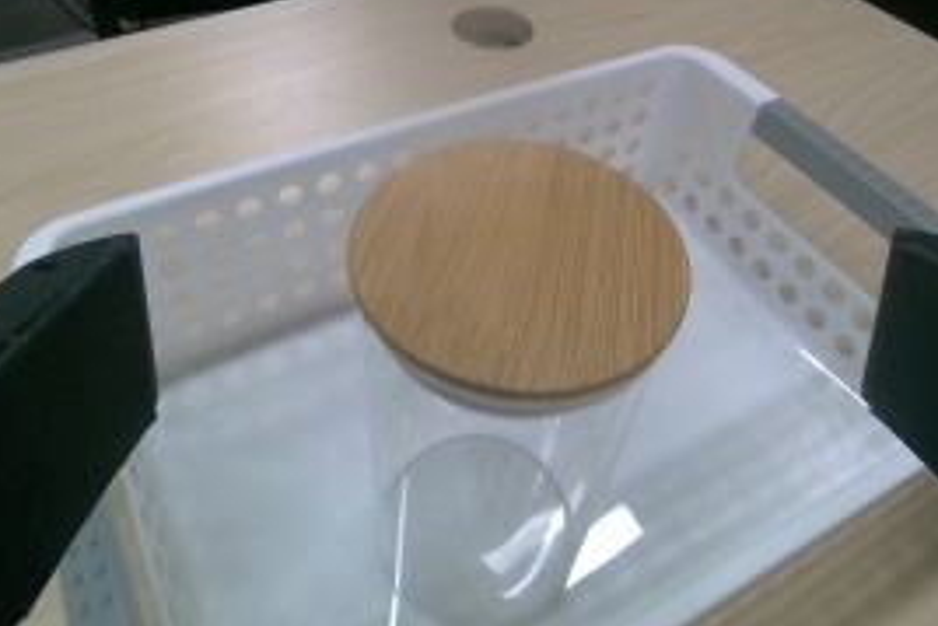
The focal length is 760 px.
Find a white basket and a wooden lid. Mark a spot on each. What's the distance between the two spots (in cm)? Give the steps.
White basket: at (761, 456), depth ≈ 26.0 cm
Wooden lid: at (519, 271), depth ≈ 14.8 cm
Gap across the image ≈ 12.0 cm
Depth gap = 26.0 − 14.8 = 11.2 cm
Distance = √(gap across the image² + depth gap²) = √(12.0² + 11.2²) = 16.4 cm
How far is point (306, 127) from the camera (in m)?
0.384
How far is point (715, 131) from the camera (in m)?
0.309
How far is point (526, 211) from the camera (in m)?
0.161
